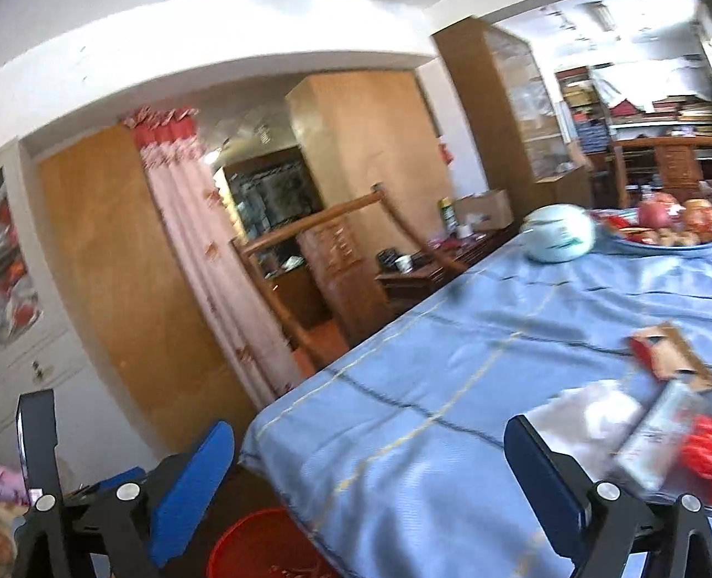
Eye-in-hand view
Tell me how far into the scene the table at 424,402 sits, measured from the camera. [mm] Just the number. 305
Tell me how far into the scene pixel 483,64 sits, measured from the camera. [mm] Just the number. 1937
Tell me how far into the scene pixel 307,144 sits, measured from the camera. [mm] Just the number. 2135
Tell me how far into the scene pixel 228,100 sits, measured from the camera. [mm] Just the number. 1777
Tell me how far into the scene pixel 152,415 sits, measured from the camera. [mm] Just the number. 1355
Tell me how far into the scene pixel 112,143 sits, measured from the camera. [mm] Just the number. 1227
